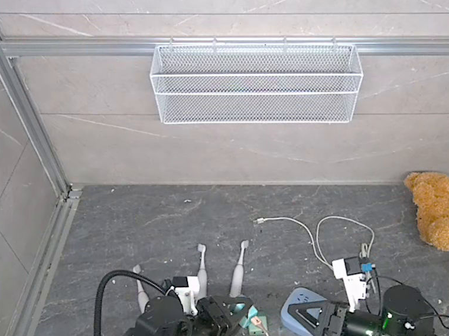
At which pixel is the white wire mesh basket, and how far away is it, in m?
(186, 72), 0.939 m
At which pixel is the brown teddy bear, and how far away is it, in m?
(438, 199), 1.085 m
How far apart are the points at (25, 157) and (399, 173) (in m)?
1.00
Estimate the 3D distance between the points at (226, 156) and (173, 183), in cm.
18.0
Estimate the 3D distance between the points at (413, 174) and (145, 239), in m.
0.74
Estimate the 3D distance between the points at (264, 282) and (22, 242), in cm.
60.3
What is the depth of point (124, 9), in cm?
89.2
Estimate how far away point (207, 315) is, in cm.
70.1
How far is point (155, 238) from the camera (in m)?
1.12
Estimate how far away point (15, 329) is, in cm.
100.8
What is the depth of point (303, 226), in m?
1.13
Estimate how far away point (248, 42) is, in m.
0.91
